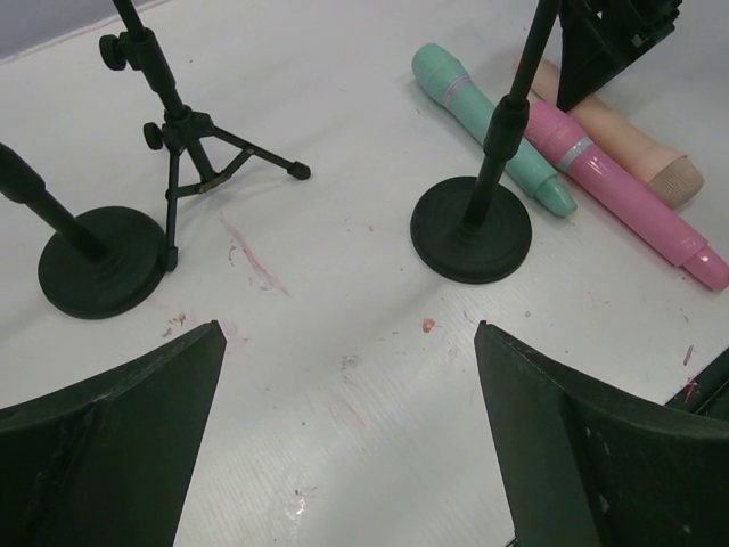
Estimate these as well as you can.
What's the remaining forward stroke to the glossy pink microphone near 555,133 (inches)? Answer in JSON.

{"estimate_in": 11.5}

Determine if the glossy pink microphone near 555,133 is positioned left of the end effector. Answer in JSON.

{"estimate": false}

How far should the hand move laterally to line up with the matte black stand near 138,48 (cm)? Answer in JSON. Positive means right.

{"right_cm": -14.4}

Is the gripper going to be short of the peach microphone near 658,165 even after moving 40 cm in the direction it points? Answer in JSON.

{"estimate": false}

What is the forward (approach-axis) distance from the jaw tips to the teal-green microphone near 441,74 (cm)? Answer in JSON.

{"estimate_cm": 37.1}

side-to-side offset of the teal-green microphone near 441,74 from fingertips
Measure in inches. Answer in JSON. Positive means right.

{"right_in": 3.2}

